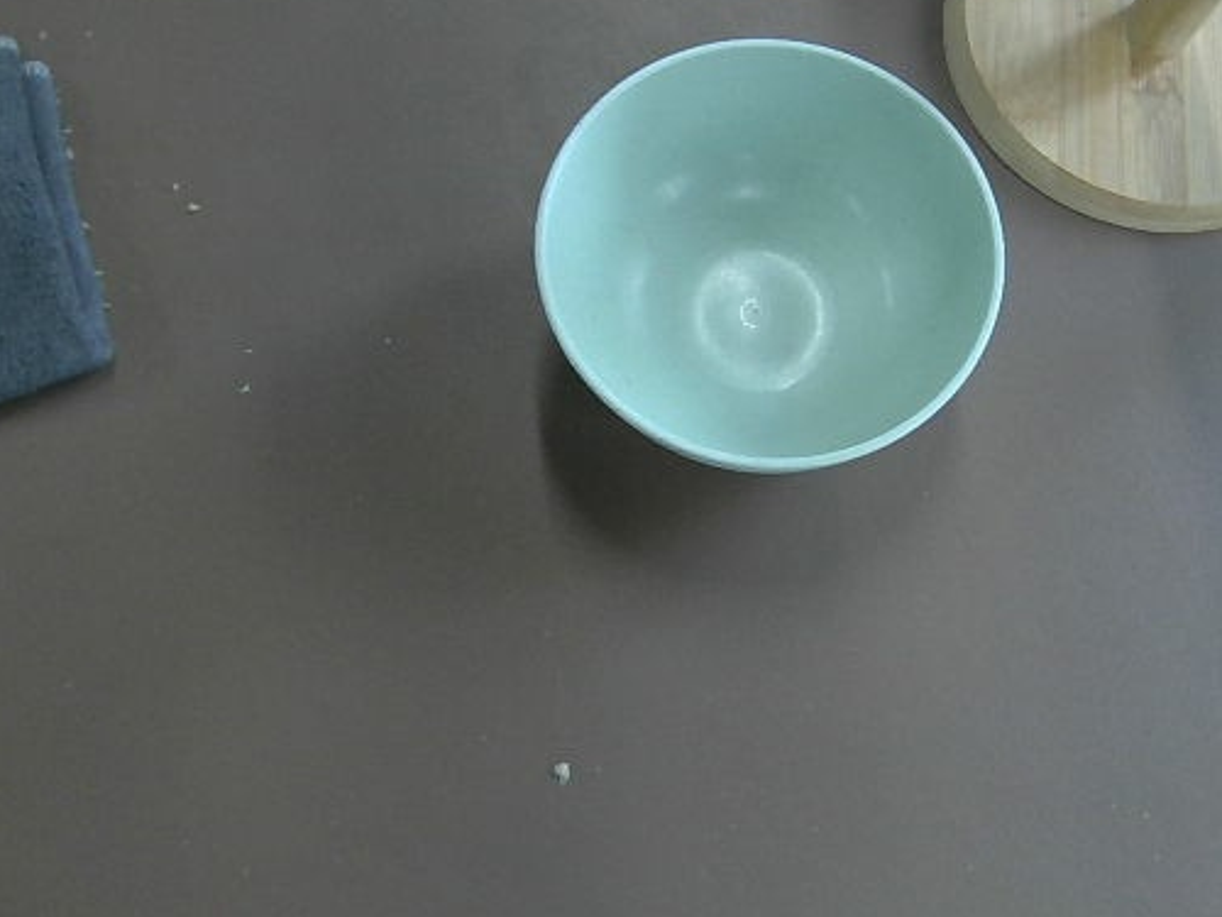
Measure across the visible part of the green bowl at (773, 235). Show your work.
Physical size ≈ 13.3 cm
Edges: (536, 255), (1003, 255)
Size in the image = 1003 - 536 = 467 px
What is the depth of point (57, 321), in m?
0.34
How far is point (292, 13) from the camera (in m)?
0.40
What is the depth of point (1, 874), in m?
0.32
